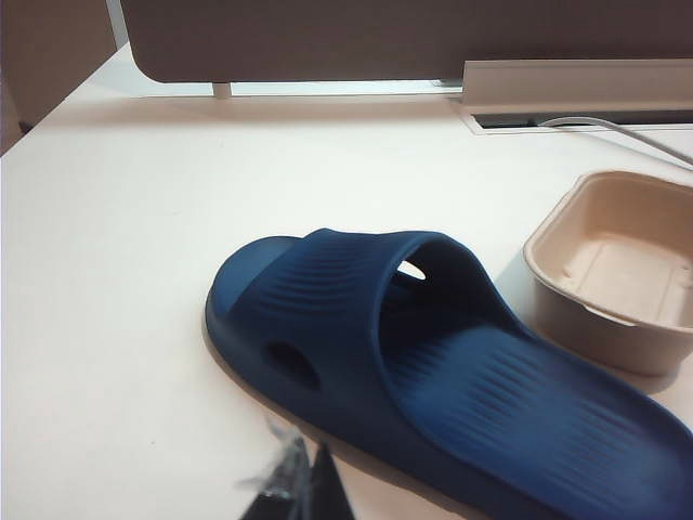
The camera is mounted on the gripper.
Prompt: Approach-axis distance from fingertips to the blue slipper, please.
Response: 12.7 centimeters

Prompt: How far across, left or right, is the blue slipper from the jaws?
Response: right by 3.9 centimeters

